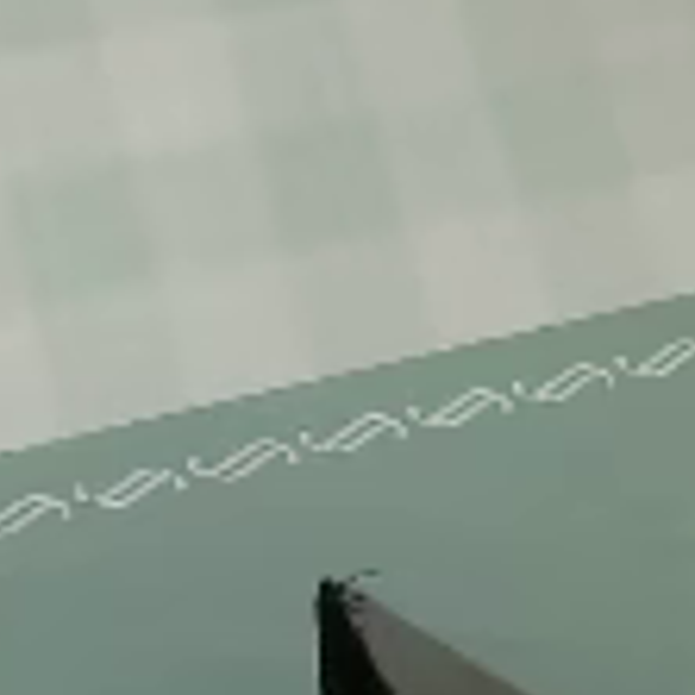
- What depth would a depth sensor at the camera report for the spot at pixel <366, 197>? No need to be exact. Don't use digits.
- Forty-six centimetres.
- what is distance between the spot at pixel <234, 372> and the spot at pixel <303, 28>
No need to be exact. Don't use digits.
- Eleven centimetres.
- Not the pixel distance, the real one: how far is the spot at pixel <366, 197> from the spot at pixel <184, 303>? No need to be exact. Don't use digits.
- Seven centimetres.
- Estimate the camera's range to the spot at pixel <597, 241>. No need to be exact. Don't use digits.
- Forty-eight centimetres.
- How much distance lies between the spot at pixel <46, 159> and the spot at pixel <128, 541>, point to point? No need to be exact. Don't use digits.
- Eleven centimetres.
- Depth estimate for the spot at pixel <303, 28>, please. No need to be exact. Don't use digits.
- Forty-seven centimetres.
